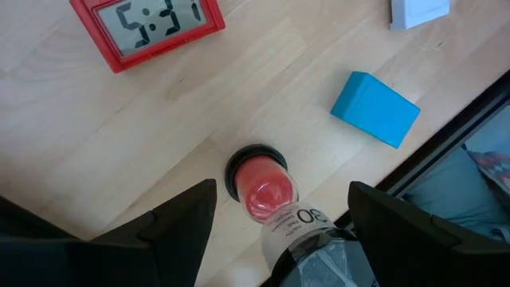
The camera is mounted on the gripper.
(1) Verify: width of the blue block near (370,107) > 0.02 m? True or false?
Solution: True
